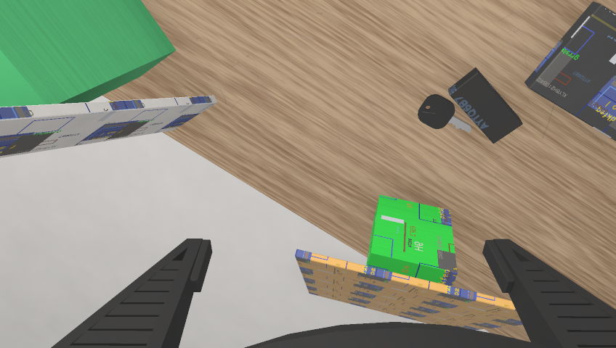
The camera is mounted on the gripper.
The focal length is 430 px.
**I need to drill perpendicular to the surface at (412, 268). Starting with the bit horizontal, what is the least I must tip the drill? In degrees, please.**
90

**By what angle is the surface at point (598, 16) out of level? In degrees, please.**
1

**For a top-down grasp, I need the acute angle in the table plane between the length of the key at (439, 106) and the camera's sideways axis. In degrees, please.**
26

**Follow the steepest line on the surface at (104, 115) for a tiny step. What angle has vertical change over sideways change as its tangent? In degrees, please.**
72

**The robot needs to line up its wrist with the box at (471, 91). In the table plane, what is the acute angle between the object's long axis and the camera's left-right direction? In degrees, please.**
44

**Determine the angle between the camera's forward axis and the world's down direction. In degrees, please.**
31

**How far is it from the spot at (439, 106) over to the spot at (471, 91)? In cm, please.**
3

